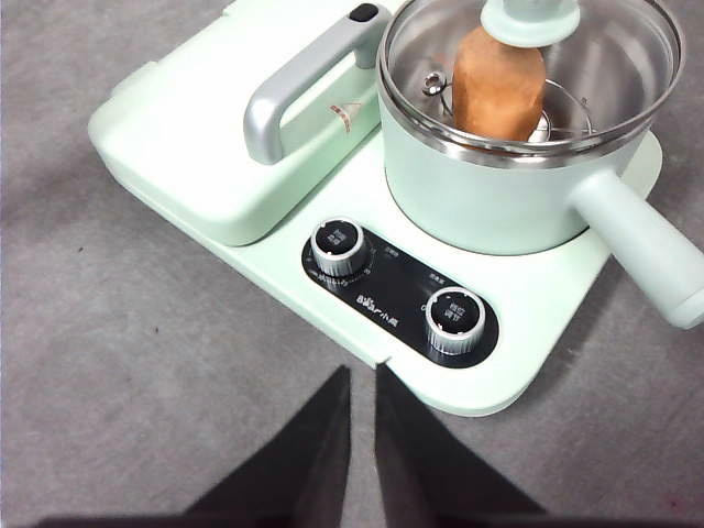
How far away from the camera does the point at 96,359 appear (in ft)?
1.170

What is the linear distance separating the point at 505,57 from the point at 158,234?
0.296 m

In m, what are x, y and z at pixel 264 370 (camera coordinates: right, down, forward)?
(-0.066, 0.075, 0.343)

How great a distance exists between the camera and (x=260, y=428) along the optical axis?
0.322 meters

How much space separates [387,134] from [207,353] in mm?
196

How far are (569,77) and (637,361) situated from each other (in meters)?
0.190

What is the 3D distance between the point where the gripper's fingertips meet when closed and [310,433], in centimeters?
3.7

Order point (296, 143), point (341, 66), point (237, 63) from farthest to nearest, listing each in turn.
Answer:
1. point (237, 63)
2. point (341, 66)
3. point (296, 143)

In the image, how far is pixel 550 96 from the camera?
1.084 ft

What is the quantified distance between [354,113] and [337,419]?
289 millimetres

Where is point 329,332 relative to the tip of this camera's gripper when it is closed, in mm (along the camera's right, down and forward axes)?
(-20, 14, 183)

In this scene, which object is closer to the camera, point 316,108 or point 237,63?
point 316,108

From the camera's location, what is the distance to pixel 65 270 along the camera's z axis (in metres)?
0.400

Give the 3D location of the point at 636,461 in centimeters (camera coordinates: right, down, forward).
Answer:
(16.3, 11.8, 29.5)

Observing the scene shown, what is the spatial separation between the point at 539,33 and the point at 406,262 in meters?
0.145

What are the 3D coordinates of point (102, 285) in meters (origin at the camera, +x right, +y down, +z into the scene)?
(-0.202, 0.018, 0.390)

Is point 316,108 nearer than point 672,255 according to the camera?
No

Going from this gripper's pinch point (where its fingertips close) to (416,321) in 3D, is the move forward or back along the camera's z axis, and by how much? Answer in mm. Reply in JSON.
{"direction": "forward", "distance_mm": 168}

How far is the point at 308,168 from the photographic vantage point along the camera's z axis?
0.333 m

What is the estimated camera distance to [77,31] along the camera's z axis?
577mm

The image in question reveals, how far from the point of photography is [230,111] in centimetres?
35.2

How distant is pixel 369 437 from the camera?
12.34 inches

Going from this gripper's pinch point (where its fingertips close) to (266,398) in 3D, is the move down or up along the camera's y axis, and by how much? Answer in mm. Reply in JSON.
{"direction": "down", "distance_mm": 62}

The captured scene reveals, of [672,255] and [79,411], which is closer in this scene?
[672,255]

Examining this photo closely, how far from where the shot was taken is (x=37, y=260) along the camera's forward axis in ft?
1.337

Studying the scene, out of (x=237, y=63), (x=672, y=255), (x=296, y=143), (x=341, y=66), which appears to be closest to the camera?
(x=672, y=255)

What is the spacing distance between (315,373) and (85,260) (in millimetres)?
217
